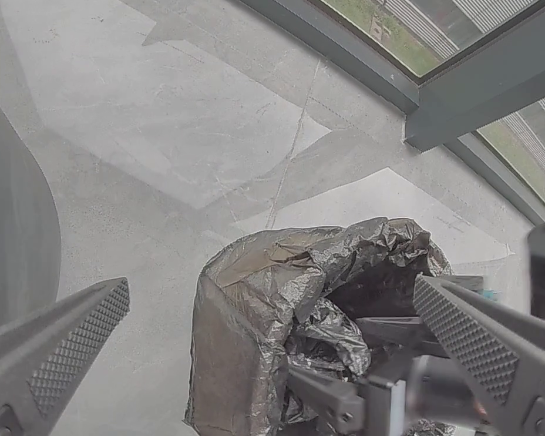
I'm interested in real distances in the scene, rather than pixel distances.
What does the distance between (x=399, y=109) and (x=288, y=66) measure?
0.325 meters

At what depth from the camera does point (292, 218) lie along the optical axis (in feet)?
1.591

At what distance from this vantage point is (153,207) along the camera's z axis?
1.270 feet

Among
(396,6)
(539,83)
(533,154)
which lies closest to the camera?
(539,83)

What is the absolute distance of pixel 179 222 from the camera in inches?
15.82

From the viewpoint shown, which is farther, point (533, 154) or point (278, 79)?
point (533, 154)

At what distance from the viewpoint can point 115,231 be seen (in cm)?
36.1

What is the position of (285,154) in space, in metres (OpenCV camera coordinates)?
(0.021, -0.103, 0.494)

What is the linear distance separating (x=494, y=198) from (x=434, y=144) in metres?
0.436

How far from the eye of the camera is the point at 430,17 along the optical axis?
1.619 feet

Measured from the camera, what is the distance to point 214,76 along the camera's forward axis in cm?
44.5

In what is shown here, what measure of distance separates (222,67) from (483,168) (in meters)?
0.819

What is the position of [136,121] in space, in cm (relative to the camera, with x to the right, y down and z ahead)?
(-18.9, -12.5, 37.9)

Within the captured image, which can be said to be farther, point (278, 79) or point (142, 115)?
point (278, 79)

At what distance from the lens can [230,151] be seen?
44.6 cm

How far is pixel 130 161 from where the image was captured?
14.77 inches

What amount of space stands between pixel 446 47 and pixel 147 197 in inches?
26.79

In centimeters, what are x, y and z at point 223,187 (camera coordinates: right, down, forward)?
(-7.1, -4.2, 43.6)

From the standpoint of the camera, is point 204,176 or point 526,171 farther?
point 526,171

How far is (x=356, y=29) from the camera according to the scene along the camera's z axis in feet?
1.890

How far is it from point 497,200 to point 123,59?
1.101 metres

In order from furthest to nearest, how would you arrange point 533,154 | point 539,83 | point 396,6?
point 533,154, point 396,6, point 539,83

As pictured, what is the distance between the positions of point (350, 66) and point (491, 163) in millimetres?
576
